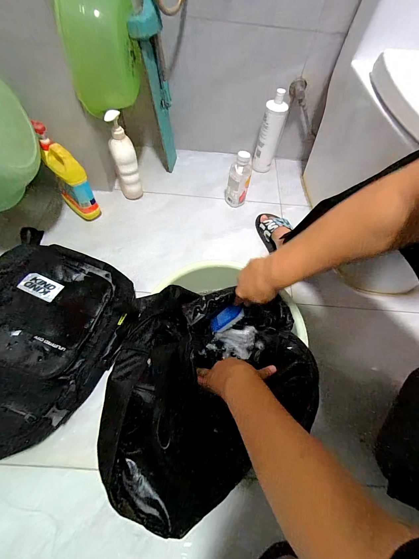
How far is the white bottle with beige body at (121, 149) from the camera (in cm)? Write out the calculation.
Opposite edges: (110, 110), (136, 200)
Real span ≈ 29.5 cm
Span in pixels = √((136 − 110)² + (200 − 110)²) = 94 px
Focal length ≈ 250 px
Depth = focal length × real span ÷ span in pixels = 250 × 29.5 ÷ 94 = 78.5 cm
